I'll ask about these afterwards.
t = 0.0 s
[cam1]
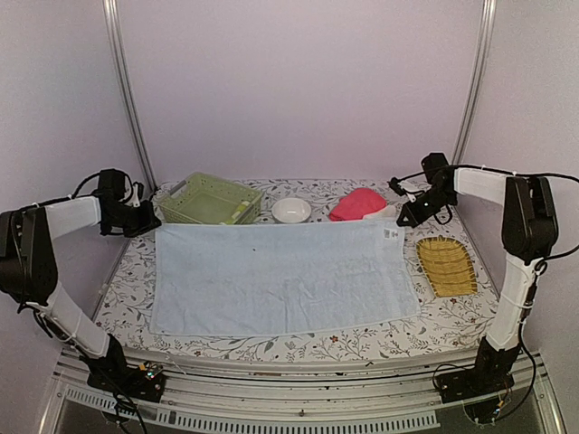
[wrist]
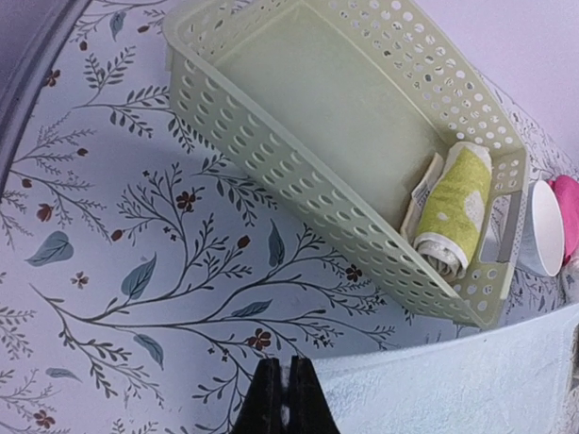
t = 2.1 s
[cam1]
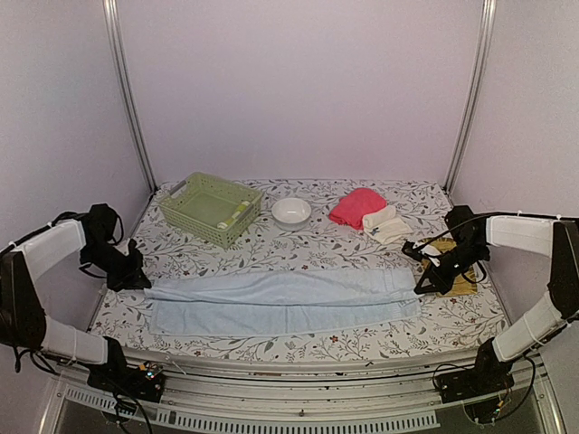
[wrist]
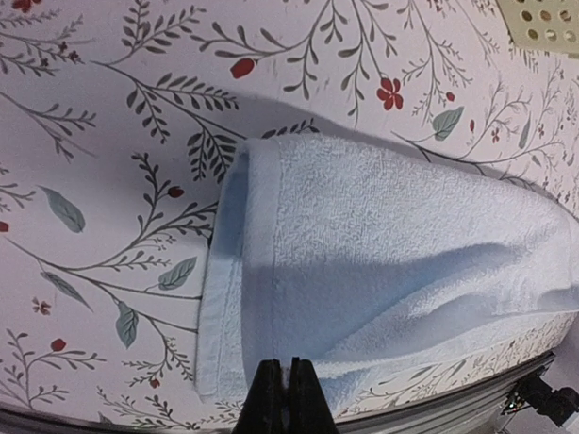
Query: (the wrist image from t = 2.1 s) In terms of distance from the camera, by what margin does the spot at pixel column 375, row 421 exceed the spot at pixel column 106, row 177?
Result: 6.5 in
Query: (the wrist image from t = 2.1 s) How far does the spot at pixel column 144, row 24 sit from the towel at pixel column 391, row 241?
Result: 6.3 in
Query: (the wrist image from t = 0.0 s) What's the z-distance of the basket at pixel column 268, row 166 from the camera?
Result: 7.5 in
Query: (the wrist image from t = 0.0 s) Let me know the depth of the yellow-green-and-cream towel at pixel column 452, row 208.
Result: 9.8 in
